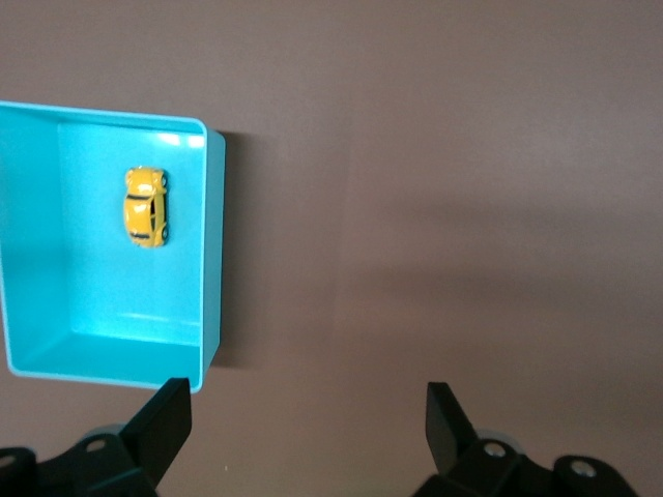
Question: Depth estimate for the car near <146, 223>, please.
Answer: 50.9 cm

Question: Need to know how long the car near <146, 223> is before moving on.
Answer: 10.4 cm

